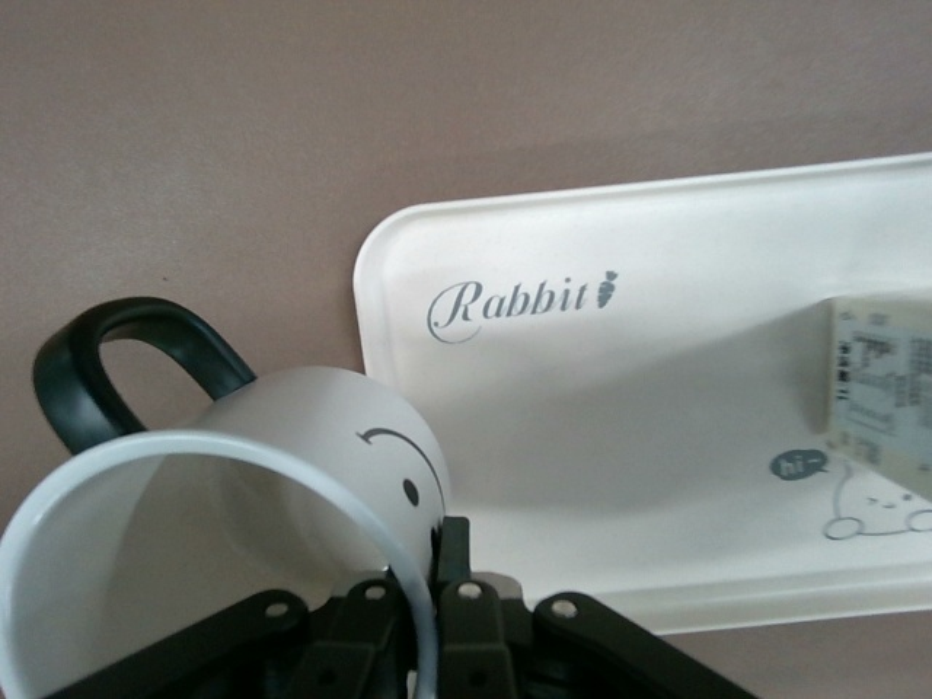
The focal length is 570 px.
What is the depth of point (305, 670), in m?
0.087
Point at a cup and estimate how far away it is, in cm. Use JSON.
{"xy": [322, 453], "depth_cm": 11.8}
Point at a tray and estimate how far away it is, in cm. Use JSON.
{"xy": [656, 366], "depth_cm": 26.4}
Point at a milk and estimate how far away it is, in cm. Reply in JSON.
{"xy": [880, 388], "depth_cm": 21.8}
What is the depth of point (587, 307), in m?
0.257
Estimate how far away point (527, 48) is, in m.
0.235
